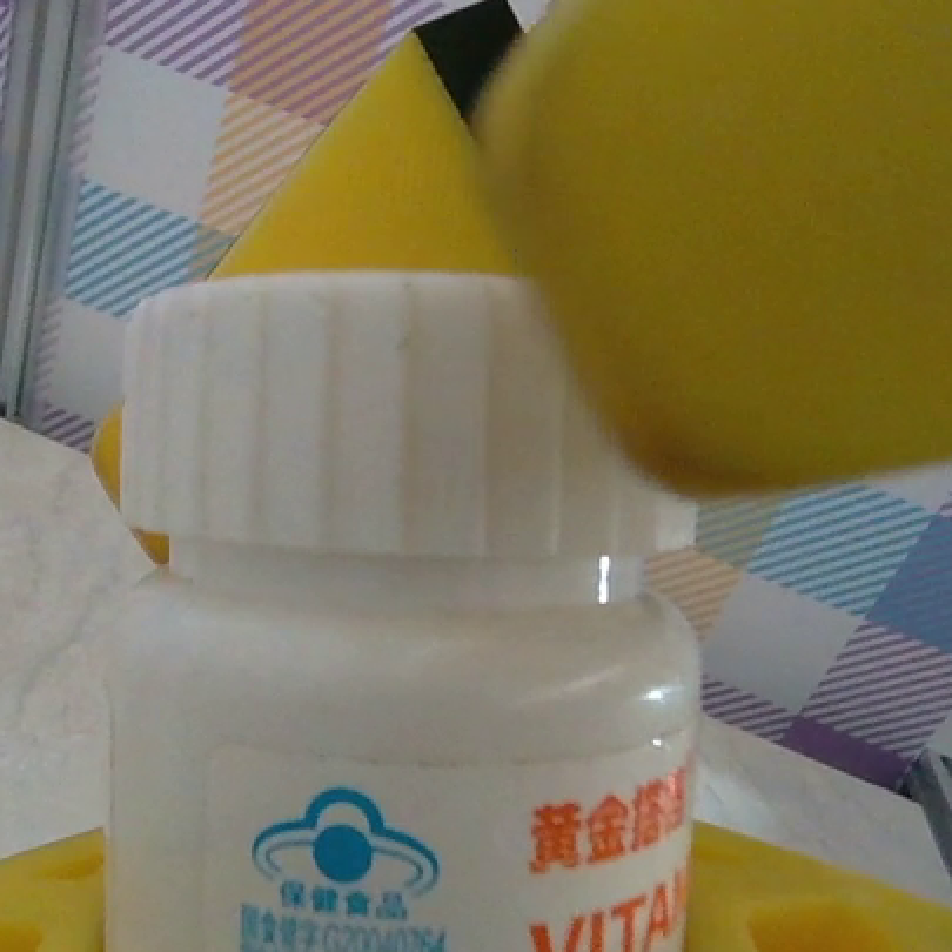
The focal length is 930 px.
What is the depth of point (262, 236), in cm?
9.0
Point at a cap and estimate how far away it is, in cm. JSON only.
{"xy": [320, 412], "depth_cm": 5.0}
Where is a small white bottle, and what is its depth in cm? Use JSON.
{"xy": [403, 682], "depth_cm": 5.2}
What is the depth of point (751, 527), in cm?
62.5
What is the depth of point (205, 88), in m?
0.597
